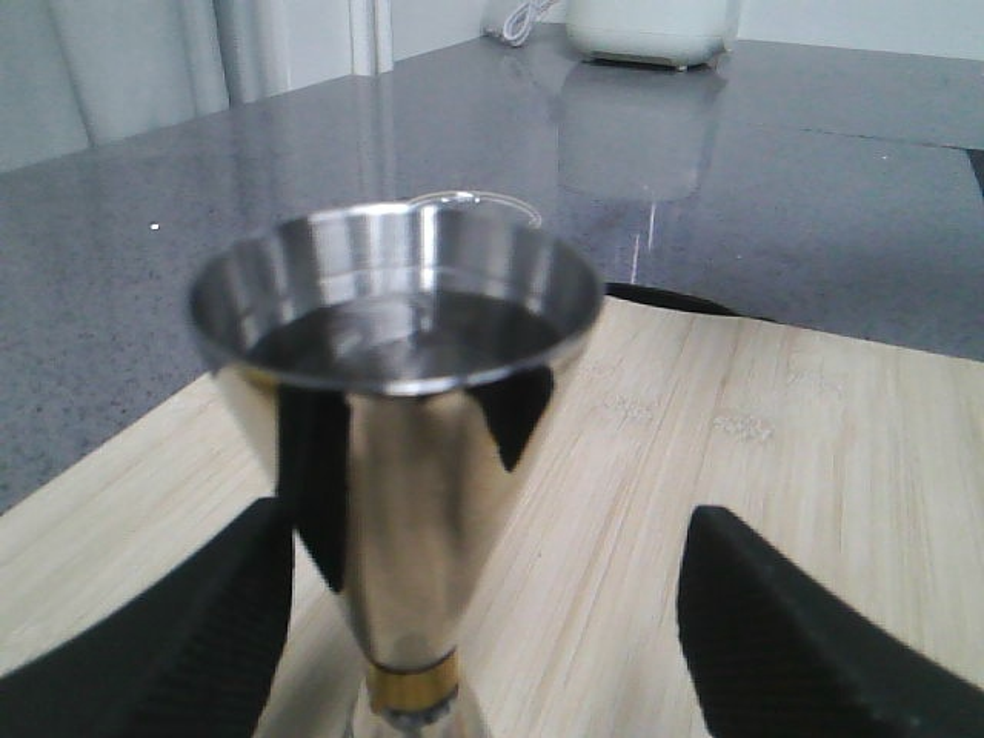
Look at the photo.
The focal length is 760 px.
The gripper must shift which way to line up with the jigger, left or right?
left
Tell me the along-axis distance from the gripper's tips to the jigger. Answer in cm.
1.0 cm
